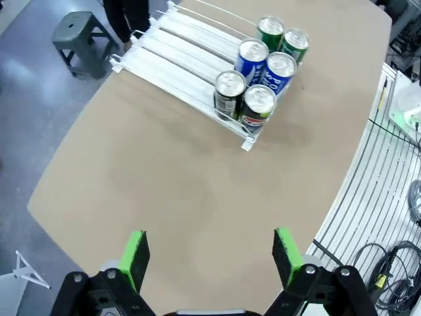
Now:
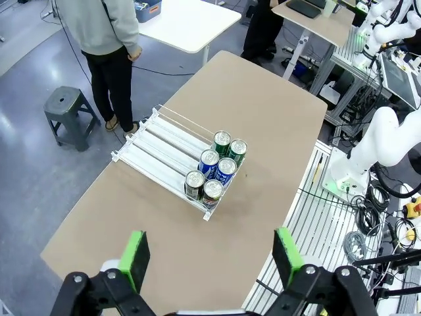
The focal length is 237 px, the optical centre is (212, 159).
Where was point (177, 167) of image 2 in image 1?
[202, 73]
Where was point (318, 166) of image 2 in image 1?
[383, 90]
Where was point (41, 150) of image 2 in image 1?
[54, 84]
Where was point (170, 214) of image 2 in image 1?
[193, 140]
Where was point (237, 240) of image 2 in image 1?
[290, 181]
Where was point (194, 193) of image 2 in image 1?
[229, 108]
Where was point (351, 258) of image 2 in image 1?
[415, 214]
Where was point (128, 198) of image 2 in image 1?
[134, 120]
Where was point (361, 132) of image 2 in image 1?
[411, 67]
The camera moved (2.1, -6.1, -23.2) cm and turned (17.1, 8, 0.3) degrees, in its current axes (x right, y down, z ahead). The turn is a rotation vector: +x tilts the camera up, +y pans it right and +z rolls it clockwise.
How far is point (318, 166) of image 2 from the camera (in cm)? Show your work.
Match in image 1: (383, 90)
Lens distortion: too large to triangulate
Depth by eye ≈ 102.0 cm
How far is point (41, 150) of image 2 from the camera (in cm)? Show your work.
Match in image 1: (54, 84)
Lens distortion: too large to triangulate
Depth by eye ≈ 165.5 cm
